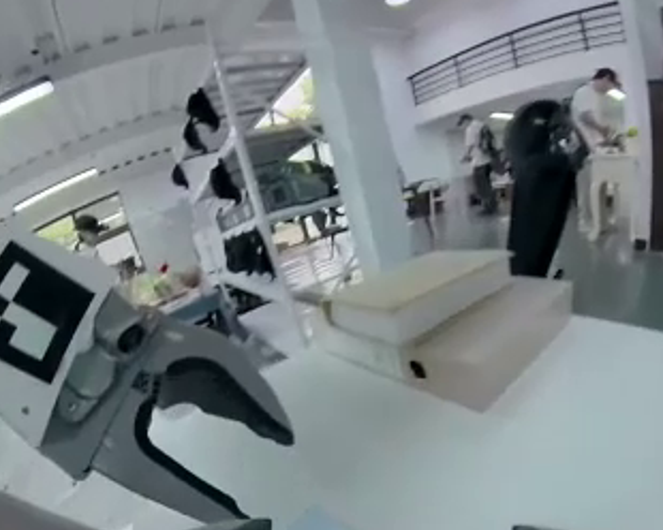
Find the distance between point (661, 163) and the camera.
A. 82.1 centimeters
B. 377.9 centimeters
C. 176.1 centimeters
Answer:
C. 176.1 centimeters
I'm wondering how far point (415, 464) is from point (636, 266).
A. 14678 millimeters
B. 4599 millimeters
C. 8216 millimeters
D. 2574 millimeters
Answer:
D. 2574 millimeters
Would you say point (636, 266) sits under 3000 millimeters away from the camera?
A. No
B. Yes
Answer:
B. Yes
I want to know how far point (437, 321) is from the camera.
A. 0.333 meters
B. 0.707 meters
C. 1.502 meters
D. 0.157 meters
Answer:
A. 0.333 meters
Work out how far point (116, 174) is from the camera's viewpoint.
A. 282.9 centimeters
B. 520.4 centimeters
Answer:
B. 520.4 centimeters
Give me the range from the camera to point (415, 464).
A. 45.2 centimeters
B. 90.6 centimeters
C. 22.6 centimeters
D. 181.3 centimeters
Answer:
C. 22.6 centimeters
